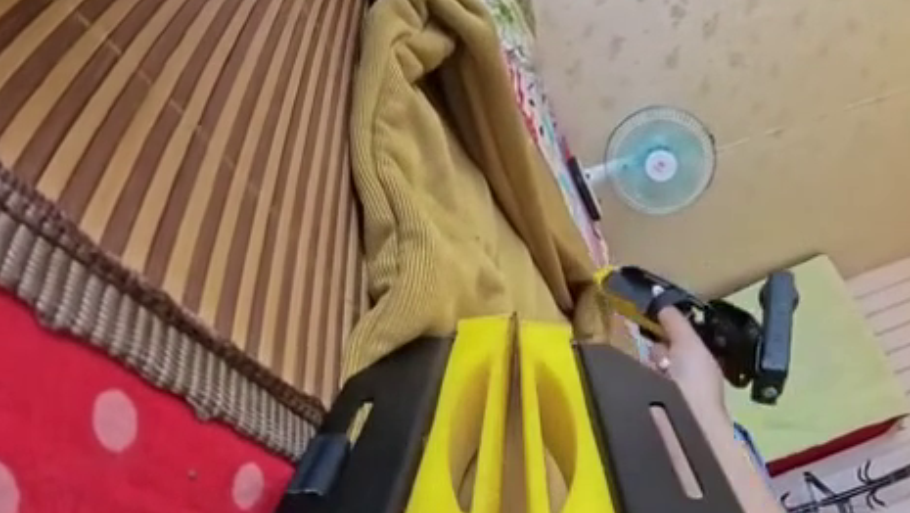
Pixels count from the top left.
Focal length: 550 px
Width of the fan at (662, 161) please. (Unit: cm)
About 38.9 cm.

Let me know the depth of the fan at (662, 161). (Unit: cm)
Depth: 186.7 cm.

